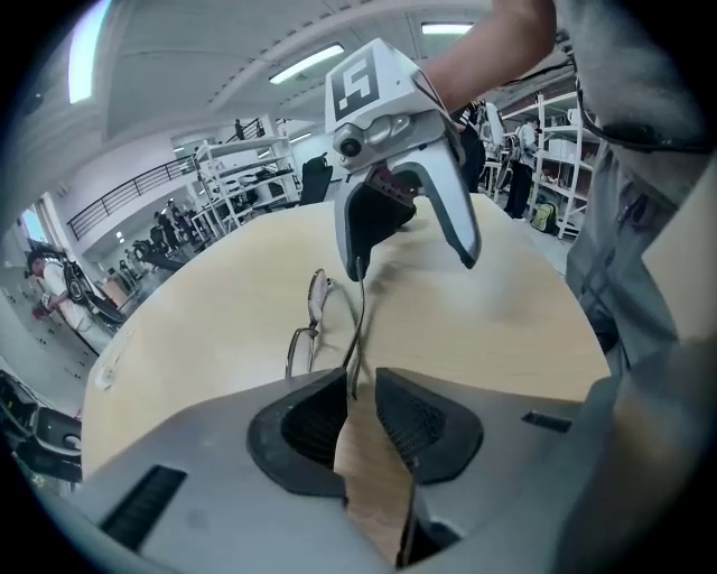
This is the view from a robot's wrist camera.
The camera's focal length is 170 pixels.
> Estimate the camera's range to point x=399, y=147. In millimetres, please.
Close to 115 millimetres.
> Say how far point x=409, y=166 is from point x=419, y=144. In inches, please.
roughly 0.8 inches
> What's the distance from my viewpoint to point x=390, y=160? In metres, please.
Maybe 0.124 metres.
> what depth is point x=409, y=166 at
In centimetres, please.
Its depth is about 11.6 centimetres.
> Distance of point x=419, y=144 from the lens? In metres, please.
0.105 metres, roughly.
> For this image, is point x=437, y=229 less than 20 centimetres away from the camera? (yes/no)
No.
